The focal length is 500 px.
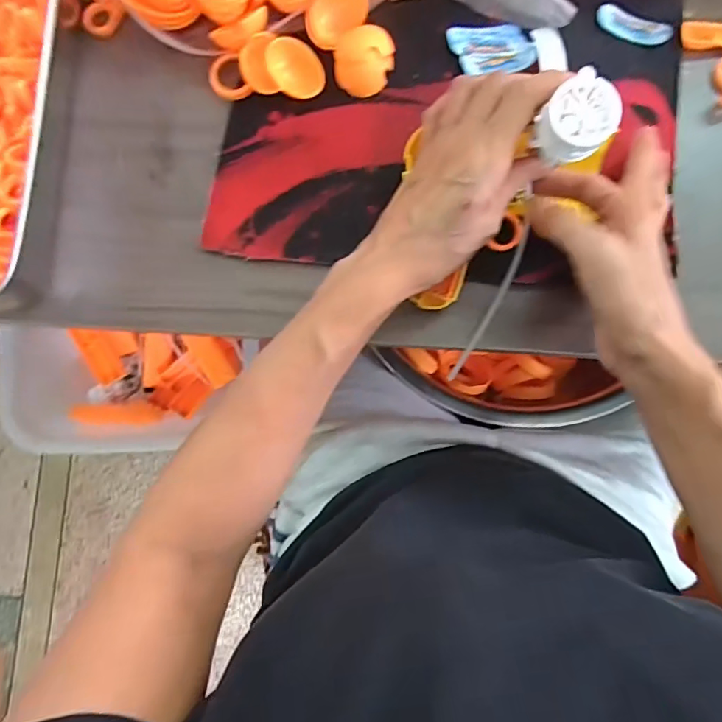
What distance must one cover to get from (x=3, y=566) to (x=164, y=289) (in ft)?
3.391

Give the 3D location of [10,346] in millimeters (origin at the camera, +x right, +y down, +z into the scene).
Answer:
(-402, -16, 569)

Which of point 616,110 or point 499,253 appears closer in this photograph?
point 616,110

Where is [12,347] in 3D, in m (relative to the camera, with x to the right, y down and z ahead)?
(-0.401, -0.016, 0.569)

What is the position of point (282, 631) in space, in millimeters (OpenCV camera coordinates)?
(-32, 112, 205)

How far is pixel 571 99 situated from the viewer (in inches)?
9.96

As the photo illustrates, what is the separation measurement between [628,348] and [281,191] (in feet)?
0.819

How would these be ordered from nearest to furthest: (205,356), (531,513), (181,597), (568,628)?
(568,628)
(181,597)
(531,513)
(205,356)

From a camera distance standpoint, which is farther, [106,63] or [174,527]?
[106,63]

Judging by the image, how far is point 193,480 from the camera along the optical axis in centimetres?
26.7

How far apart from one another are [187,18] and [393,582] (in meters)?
0.403

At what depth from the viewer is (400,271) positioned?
282 mm

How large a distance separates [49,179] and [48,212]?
0.024 meters

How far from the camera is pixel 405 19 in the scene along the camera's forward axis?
0.358 metres

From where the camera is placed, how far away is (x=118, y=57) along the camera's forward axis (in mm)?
386

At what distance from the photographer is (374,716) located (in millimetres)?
159

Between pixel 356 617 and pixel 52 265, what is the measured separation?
1.038 ft

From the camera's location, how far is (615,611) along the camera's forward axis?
0.672ft

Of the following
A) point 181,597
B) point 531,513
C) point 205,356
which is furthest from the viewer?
point 205,356

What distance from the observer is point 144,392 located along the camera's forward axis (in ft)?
2.037

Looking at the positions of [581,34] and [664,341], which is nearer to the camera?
[664,341]

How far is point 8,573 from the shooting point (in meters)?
1.036

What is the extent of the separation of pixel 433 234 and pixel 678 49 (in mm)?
248
